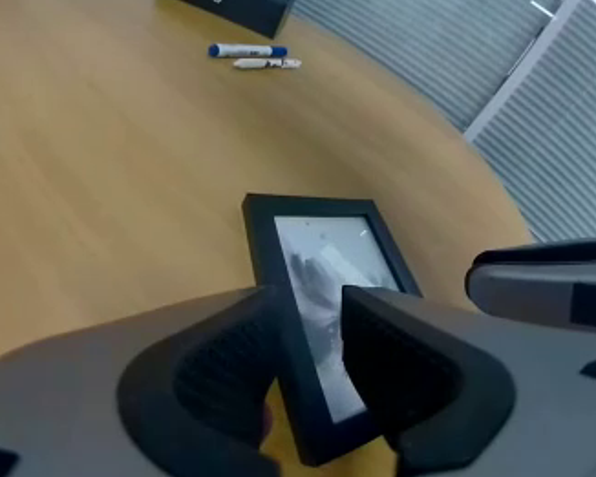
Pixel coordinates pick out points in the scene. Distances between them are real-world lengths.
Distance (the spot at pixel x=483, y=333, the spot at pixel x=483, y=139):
83.3 cm
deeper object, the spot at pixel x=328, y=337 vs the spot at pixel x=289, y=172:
the spot at pixel x=289, y=172
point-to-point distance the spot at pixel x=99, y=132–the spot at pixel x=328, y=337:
20.8 cm
